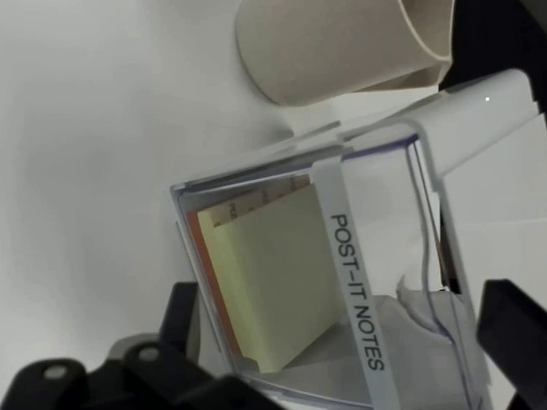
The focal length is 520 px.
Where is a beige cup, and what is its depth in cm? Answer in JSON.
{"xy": [341, 27], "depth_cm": 25.6}
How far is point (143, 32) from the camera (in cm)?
25.9
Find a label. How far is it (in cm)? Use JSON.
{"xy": [325, 170], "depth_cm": 17.9}
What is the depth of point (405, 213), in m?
0.188
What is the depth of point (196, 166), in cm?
27.6
